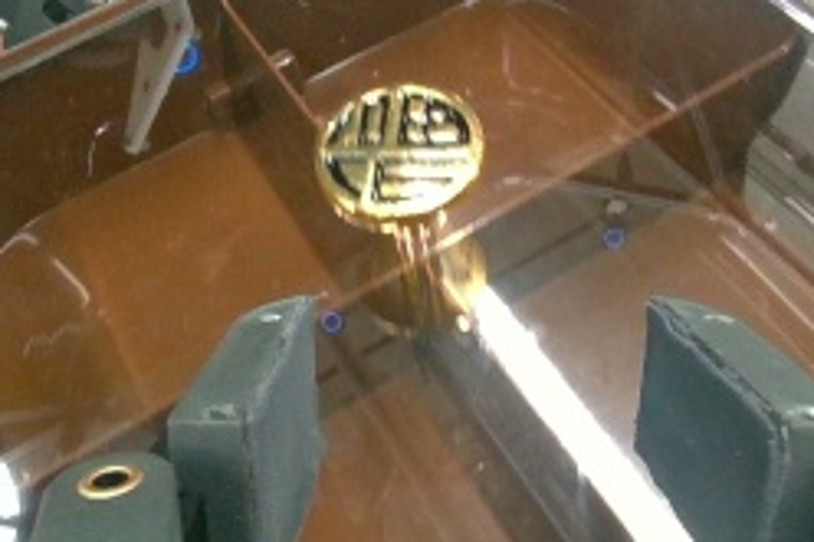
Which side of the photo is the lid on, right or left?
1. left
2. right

1. left

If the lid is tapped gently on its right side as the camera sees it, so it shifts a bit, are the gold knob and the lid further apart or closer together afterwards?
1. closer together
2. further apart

2. further apart

